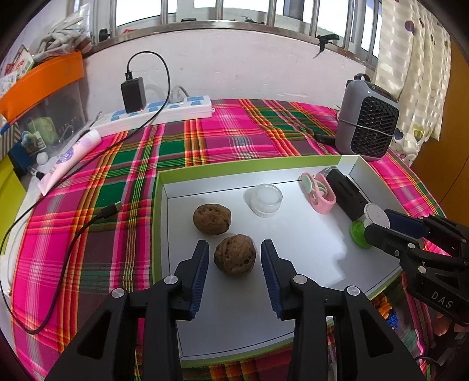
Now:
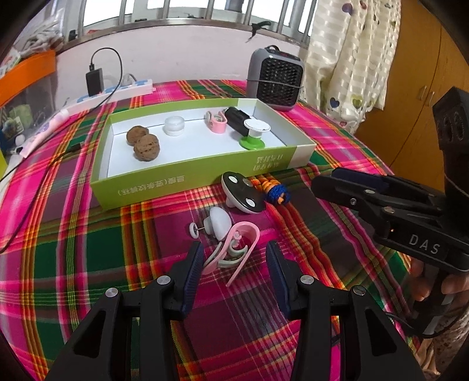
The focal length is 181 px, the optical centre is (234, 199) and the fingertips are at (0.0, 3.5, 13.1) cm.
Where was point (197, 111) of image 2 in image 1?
[290, 171]
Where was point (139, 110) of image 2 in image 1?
[207, 167]
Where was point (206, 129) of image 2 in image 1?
[306, 205]
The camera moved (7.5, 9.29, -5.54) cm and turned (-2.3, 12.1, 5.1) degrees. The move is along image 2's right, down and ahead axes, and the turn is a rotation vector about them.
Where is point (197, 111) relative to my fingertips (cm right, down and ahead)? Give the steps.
Match in image 1: (290, 171)
Lens distortion: too large to triangulate
Depth ≈ 24.7 cm
Right of the camera ≈ -5.6 cm
Down from the camera ≈ -13.3 cm
Offset = (right, down, depth) - fingertips = (-5.6, -13.3, 24.7) - (0.0, 3.5, 13.1) = (-5.6, -16.8, 11.6) cm
Between the fingers? no
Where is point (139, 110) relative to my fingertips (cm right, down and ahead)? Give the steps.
Match in image 1: (207, 167)
Lens distortion: too large to triangulate
Depth ≈ 20.4 cm
Right of the camera ≈ -13.2 cm
Down from the camera ≈ -12.3 cm
Offset = (right, down, depth) - fingertips = (-13.2, -12.3, 20.4) - (0.0, 3.5, 13.1) = (-13.2, -15.8, 7.3) cm
Between the fingers? no
